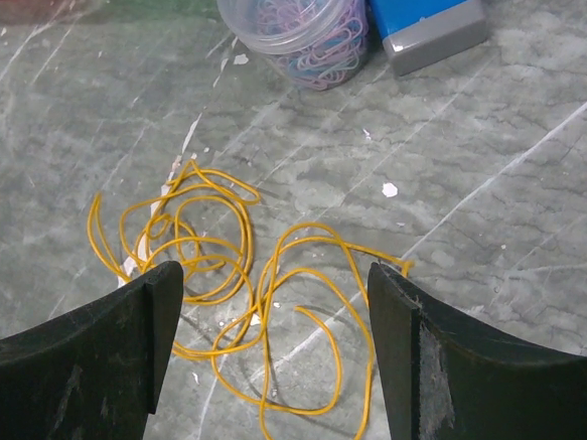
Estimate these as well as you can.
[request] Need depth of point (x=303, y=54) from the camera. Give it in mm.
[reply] That's 187 mm.
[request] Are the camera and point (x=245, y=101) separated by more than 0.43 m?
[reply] No.
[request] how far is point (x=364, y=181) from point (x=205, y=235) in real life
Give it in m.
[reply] About 0.092 m apart.
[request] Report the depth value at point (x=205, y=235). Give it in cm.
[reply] About 24.1 cm.
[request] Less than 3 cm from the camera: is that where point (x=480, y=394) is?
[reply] No.
